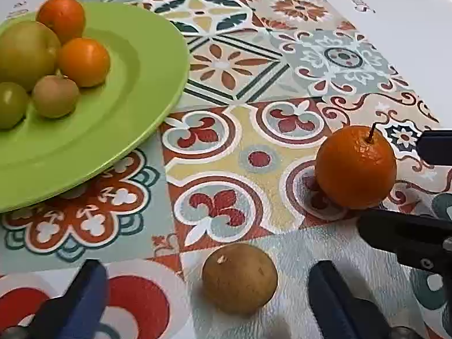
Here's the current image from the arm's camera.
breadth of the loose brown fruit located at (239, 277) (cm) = 3
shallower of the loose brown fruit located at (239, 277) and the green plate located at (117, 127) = loose brown fruit
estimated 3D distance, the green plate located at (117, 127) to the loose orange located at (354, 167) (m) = 0.12
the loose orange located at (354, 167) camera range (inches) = 6
